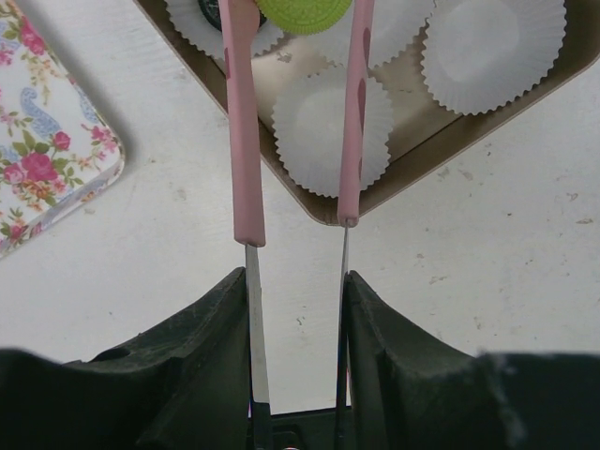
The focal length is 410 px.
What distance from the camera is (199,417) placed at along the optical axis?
76 millimetres

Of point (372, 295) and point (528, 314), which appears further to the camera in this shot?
point (528, 314)

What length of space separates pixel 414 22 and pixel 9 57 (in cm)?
26.2

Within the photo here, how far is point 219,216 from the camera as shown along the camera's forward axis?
1.033 feet

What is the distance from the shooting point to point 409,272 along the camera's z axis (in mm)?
322

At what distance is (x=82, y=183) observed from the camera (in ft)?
1.016

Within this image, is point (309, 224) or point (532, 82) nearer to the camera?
point (532, 82)

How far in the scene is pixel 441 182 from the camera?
0.288 m

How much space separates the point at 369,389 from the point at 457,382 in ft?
0.126

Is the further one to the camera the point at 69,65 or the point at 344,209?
the point at 69,65

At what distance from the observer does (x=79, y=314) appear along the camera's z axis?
36.8 centimetres

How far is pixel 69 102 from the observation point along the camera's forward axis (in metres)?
0.284

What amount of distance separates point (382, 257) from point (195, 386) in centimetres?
25.8

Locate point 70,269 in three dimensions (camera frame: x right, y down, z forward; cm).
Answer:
(-19.5, 3.8, 34.8)

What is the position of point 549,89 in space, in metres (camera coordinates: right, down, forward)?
(0.130, -0.071, 0.206)

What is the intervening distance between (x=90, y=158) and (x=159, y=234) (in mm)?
75

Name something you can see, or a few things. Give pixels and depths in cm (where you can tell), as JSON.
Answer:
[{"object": "dark brown cookie", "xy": [208, 7]}, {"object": "green cookie", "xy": [296, 8]}, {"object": "brown box", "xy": [460, 132], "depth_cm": 24.4}, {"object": "white paper cups", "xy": [331, 141], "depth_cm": 27.9}]

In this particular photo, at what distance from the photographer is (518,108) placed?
8.42 inches
